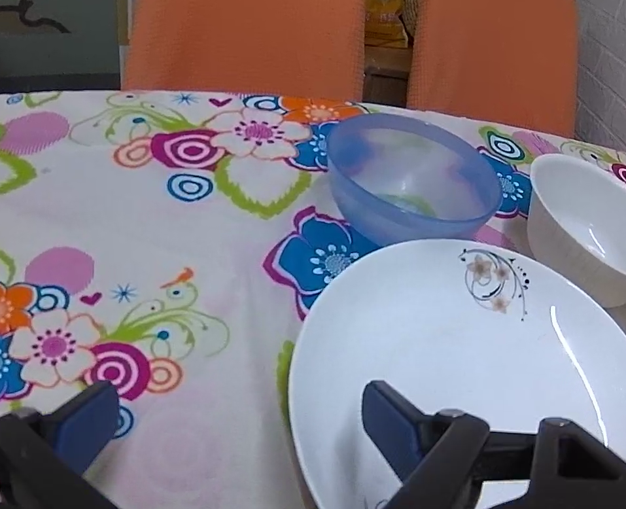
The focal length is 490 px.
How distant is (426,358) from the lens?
0.206 metres

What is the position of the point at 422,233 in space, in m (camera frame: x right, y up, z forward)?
(0.052, 0.010, 0.228)

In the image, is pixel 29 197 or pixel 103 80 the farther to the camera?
pixel 103 80

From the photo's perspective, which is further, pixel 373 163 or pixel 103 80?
pixel 103 80

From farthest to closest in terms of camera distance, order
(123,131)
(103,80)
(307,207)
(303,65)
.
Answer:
(103,80), (303,65), (123,131), (307,207)

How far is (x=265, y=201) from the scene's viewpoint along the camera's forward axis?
0.269m

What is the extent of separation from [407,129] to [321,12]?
488mm

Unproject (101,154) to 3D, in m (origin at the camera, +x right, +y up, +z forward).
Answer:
(-0.129, 0.063, 0.277)

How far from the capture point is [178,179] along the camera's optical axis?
27.1cm

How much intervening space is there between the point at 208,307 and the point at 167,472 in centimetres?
7.8

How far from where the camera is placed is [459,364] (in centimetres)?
20.6

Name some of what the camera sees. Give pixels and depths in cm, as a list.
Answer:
- floral-clothed table [85,241]: 22.5 cm

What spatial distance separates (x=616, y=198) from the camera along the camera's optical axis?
28.4cm

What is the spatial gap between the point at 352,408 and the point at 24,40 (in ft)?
4.495

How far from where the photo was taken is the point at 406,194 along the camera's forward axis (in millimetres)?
293

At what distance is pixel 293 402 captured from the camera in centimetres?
15.0

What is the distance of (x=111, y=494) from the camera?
144 mm

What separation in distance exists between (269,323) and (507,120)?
77.9 centimetres
